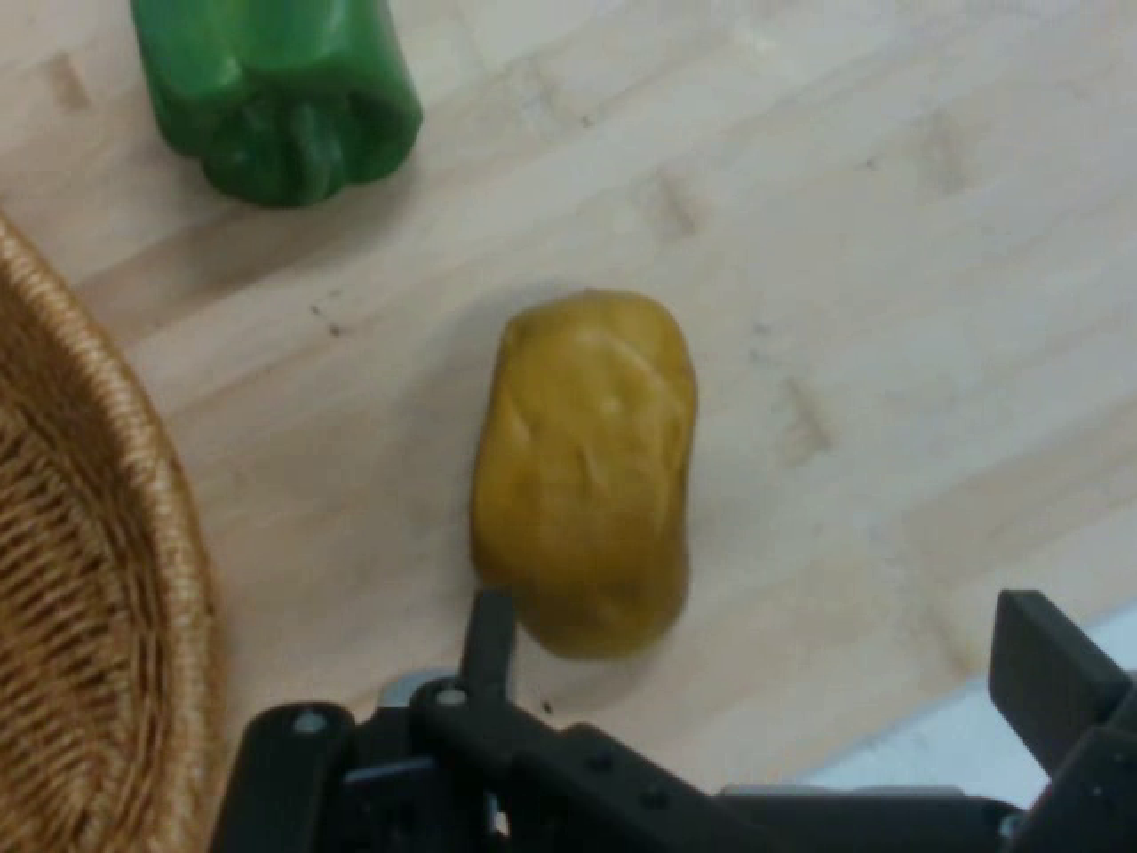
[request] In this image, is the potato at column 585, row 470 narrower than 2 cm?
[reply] No.
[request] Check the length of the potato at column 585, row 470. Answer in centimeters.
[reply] It's about 9.2 cm long.
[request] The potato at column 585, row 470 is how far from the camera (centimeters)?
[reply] It's 25.0 cm away.
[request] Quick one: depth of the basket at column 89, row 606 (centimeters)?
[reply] 29.8 cm from the camera.
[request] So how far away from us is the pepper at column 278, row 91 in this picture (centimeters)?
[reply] The camera is 26.1 cm from the pepper at column 278, row 91.
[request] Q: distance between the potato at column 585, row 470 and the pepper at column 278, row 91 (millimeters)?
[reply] Estimated: 118 mm.
